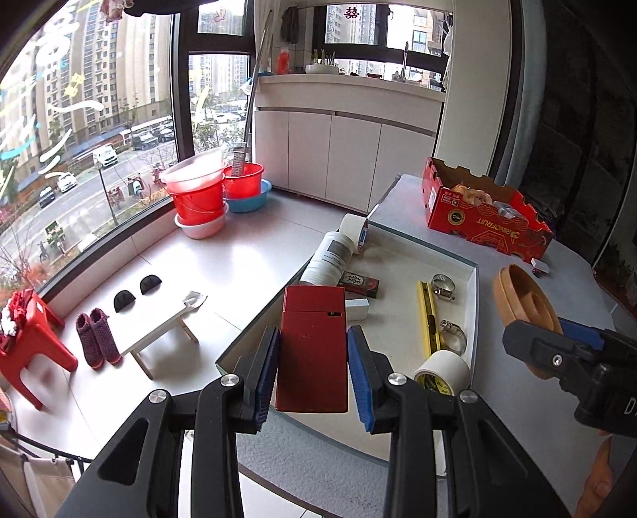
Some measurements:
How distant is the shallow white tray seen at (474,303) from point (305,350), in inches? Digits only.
9.6
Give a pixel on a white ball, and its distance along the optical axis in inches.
not in view
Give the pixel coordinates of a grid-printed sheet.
grid-printed sheet not found
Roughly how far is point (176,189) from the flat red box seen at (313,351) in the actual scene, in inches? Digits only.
47.8
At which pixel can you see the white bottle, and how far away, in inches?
(333,259), 10.1 inches
